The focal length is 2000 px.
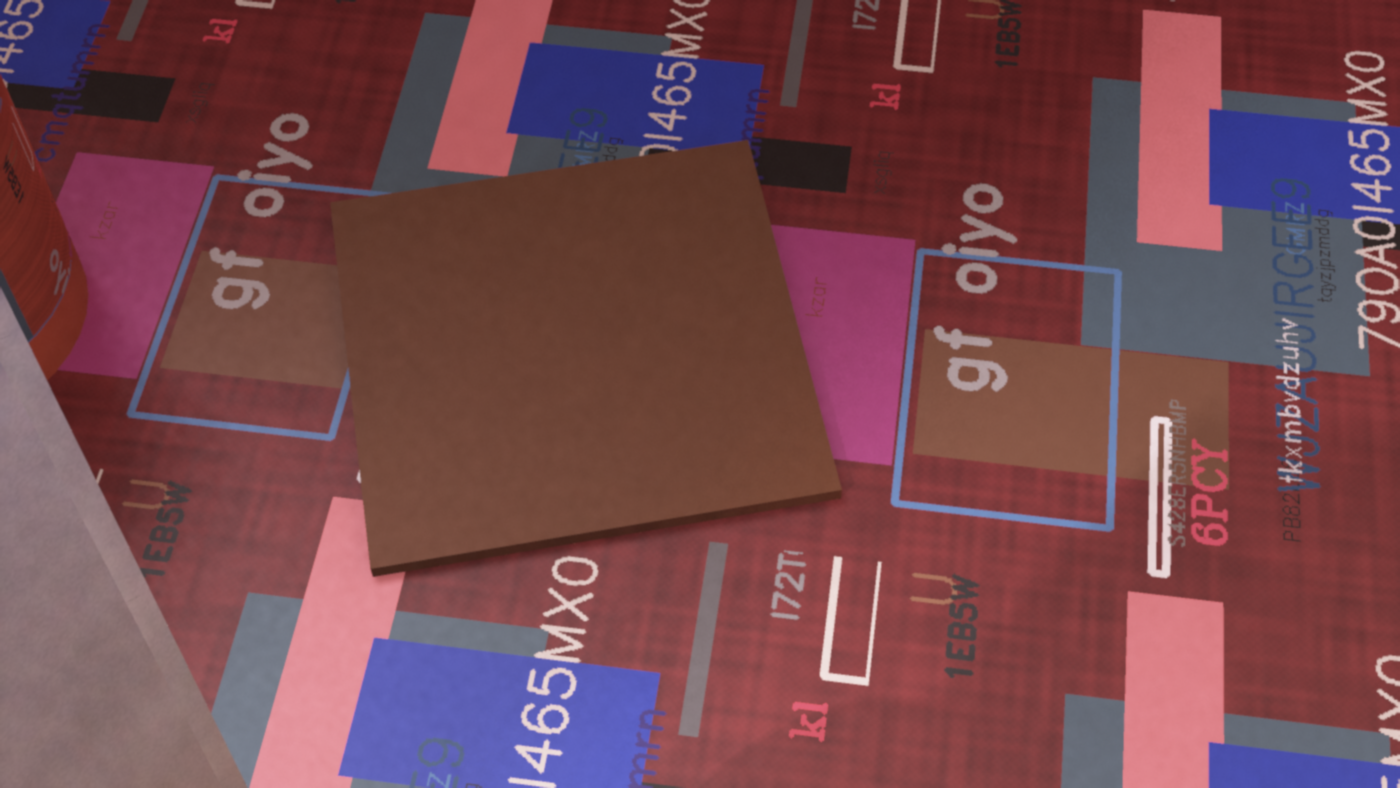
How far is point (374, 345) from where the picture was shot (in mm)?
459

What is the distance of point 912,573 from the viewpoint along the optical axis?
1.403 feet

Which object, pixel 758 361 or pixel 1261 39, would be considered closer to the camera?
pixel 758 361

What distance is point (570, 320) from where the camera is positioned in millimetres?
462

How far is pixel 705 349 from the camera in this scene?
17.99 inches

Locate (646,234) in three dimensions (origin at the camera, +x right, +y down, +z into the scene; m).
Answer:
(-0.013, -0.038, 0.476)

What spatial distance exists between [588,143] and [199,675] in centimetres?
16.4

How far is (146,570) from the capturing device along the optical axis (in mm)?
430

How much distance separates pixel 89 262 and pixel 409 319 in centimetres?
8.1

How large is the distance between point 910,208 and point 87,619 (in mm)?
246

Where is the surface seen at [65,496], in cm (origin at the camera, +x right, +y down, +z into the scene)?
(-8.9, 1.4, 27.9)

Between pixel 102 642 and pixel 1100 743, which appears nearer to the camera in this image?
pixel 102 642

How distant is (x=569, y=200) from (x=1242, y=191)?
0.16 m

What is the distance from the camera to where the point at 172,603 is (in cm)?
42.6

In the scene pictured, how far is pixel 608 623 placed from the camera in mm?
422

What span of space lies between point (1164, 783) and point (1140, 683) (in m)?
0.02

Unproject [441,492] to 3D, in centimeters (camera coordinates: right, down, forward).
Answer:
(-5.6, 2.1, 43.6)

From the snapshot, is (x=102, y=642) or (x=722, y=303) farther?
(x=722, y=303)

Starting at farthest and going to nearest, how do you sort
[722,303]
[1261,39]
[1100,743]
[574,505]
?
[1261,39]
[722,303]
[574,505]
[1100,743]

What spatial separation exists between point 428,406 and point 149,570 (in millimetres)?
70

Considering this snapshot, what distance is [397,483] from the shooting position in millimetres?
438

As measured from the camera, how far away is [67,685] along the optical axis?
0.996 ft

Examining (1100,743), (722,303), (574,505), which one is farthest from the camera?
(722,303)
